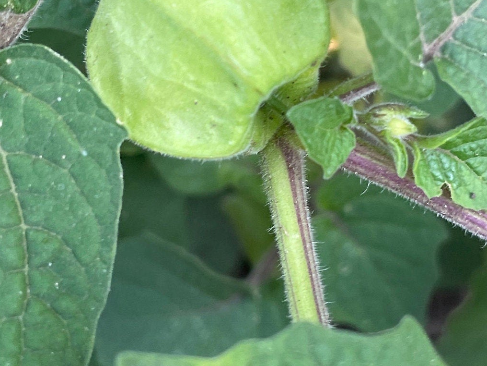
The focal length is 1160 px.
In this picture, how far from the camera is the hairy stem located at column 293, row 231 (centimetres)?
15.2

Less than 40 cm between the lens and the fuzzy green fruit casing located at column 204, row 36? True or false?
True.

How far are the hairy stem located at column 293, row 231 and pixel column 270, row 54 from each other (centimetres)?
2.5

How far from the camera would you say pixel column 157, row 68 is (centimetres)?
14.3

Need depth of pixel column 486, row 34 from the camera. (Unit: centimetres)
14.8

